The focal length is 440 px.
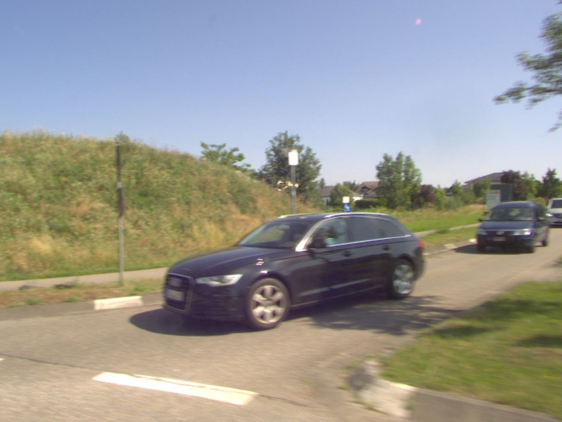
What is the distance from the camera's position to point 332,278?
649 centimetres

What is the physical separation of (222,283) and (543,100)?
5415 mm

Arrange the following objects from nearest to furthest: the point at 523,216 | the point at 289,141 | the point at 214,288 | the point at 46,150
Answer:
the point at 214,288 < the point at 523,216 < the point at 46,150 < the point at 289,141

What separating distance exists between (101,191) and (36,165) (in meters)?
3.00

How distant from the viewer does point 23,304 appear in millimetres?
6950

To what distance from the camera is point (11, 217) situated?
13661mm

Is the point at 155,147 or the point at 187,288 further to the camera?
the point at 155,147

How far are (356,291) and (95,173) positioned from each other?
13.3m

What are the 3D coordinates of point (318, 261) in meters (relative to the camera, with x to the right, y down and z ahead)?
(0.53, 0.69, 6.28)

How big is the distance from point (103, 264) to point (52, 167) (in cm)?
667

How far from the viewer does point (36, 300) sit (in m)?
7.12

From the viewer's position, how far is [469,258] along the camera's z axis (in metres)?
13.8

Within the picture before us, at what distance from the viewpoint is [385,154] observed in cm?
4237

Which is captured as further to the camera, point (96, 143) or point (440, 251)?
point (96, 143)

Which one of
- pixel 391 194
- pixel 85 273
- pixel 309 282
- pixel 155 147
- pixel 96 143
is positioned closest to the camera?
pixel 309 282

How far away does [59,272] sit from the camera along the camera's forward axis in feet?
36.8

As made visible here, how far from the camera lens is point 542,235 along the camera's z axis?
15.5m

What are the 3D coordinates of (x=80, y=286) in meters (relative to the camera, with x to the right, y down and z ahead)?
(-4.19, 1.51, 8.90)

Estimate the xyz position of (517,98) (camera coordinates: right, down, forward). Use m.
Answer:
(3.67, -1.69, 7.16)

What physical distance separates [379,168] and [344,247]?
36.9m

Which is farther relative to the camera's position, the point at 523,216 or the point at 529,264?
the point at 523,216

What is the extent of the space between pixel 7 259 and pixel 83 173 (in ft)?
18.7

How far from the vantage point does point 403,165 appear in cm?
4190
